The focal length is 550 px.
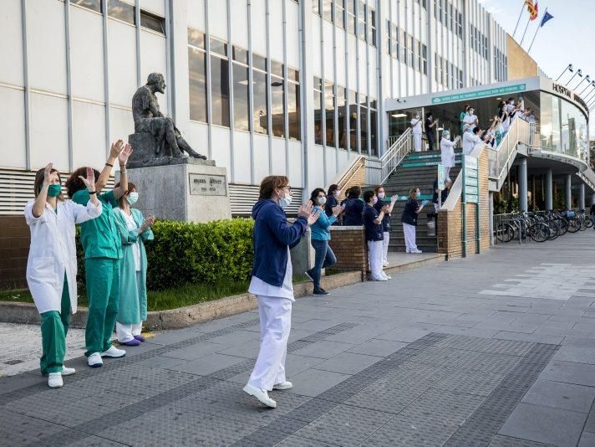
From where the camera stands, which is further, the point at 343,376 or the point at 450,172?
the point at 450,172

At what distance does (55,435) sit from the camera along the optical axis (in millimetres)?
3650

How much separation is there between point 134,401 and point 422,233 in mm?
14282

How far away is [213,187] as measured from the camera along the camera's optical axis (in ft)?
33.3

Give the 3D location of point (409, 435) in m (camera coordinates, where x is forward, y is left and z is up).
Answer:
(3.58, -0.73, -1.38)

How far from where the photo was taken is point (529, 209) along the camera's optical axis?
1301 inches

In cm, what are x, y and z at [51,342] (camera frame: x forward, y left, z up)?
(472, 214, -104)

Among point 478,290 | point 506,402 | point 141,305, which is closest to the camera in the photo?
point 506,402

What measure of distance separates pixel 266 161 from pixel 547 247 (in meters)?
10.3

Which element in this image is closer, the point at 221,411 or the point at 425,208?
the point at 221,411

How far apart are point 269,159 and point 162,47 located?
207 inches

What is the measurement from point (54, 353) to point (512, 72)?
5112 centimetres

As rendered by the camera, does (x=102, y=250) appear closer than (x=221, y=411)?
No

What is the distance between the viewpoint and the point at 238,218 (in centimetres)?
991

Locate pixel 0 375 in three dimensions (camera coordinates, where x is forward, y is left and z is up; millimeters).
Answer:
(5105, 2800, -1429)

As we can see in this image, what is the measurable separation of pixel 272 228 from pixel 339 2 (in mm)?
20780

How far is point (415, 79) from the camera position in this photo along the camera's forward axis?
96.0 feet

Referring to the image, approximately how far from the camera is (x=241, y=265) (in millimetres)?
9295

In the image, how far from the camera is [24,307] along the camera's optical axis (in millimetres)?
7721

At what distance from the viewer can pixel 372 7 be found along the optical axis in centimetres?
2515

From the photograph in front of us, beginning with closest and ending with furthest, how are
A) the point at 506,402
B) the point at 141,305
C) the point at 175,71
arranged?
the point at 506,402 < the point at 141,305 < the point at 175,71

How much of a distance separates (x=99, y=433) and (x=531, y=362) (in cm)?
386

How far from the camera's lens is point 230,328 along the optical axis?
6859 millimetres
